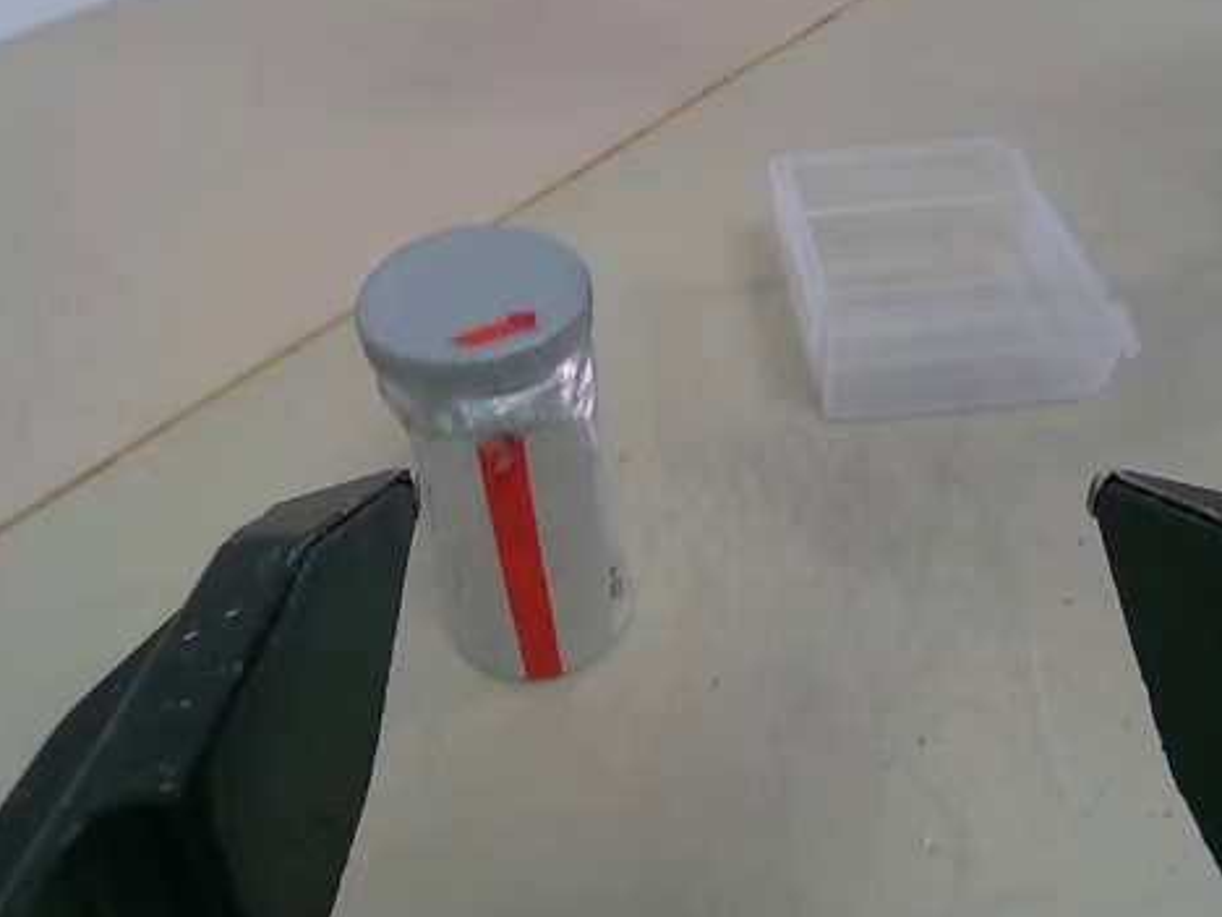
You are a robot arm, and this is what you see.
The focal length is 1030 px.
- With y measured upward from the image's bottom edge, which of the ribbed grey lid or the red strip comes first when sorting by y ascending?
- The red strip
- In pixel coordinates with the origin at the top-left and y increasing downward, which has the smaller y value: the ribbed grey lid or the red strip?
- The ribbed grey lid
